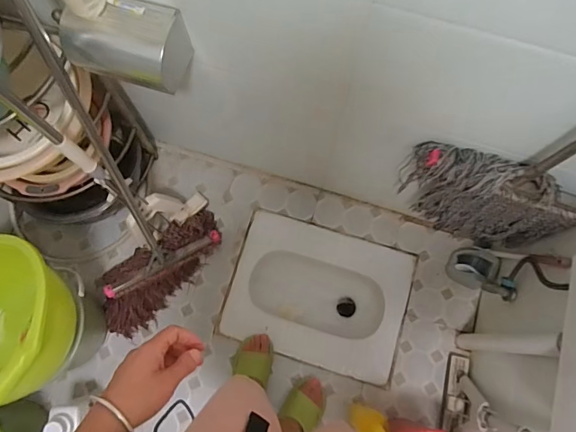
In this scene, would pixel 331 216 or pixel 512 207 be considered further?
pixel 331 216

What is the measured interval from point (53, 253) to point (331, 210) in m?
0.90

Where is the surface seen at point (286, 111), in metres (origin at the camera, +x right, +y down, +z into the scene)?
(-0.006, -0.324, 1.331)

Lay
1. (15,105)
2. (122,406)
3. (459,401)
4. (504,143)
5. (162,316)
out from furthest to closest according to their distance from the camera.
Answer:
(162,316) → (459,401) → (504,143) → (15,105) → (122,406)

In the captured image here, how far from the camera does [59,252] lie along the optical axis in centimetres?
135.1

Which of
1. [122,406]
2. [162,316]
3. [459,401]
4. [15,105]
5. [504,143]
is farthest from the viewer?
[162,316]

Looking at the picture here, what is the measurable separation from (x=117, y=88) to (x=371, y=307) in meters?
1.04

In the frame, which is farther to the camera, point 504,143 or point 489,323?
point 489,323

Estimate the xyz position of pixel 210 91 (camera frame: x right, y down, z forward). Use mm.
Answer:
(-244, -395, 1357)

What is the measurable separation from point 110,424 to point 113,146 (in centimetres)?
102.4

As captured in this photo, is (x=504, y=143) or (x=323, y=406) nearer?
(x=504, y=143)

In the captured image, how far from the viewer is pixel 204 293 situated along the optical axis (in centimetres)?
136.2

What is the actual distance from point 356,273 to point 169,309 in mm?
624

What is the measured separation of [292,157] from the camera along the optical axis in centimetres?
141.4

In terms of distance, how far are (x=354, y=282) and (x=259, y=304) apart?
13.05 inches

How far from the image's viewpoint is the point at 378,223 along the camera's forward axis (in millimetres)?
1405

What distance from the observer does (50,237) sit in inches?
52.83

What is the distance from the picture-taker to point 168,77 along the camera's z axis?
2.621ft

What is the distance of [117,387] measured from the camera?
1.350ft

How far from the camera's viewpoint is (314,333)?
133.9cm

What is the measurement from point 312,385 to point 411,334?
0.34 metres

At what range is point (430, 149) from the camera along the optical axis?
916mm

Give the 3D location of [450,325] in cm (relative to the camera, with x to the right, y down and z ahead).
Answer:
(50.3, 33.9, 133.4)
